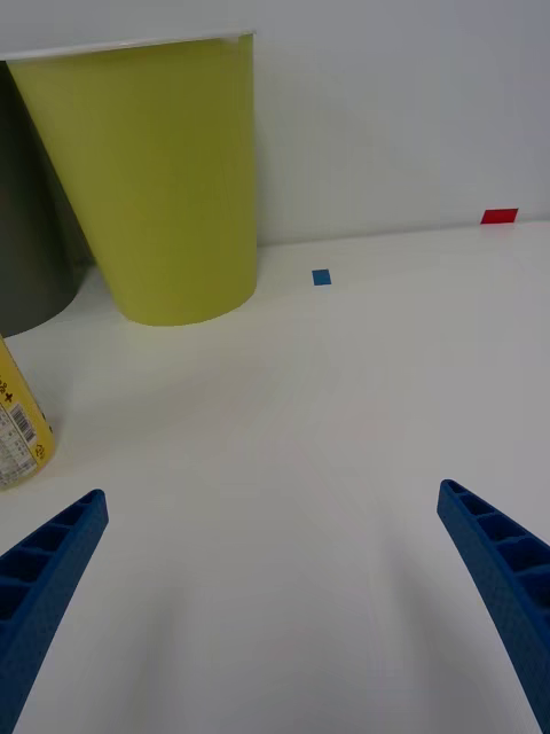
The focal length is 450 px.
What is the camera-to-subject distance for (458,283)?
0.469 metres

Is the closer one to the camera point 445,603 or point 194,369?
point 445,603

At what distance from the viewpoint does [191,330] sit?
0.439 meters

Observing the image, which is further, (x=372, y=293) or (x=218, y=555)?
(x=372, y=293)

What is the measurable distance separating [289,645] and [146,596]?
3.06 inches

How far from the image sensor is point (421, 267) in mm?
506

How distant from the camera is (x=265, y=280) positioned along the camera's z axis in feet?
1.687

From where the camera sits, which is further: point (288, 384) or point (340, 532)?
point (288, 384)

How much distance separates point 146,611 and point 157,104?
1.059 feet

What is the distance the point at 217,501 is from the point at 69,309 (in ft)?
1.079

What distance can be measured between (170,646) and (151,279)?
30.2 centimetres

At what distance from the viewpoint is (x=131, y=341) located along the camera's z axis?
1.419 feet

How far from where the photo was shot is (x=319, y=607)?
0.723 ft

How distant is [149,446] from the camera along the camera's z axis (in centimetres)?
31.9

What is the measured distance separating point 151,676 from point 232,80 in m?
0.382

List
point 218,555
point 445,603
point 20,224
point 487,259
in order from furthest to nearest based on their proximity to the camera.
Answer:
point 487,259 → point 20,224 → point 218,555 → point 445,603

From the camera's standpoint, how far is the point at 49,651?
0.214 meters

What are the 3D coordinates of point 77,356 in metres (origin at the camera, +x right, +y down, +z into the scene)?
(-0.180, -0.013, 0.420)

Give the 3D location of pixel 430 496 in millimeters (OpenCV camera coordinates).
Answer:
(95, 75, 266)

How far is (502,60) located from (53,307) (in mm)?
550

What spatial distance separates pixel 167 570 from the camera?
9.55 inches

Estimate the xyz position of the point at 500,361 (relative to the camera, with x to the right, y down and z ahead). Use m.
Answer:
(0.186, -0.007, 0.362)

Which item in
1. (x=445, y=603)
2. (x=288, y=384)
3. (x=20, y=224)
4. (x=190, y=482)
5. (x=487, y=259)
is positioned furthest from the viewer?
(x=487, y=259)
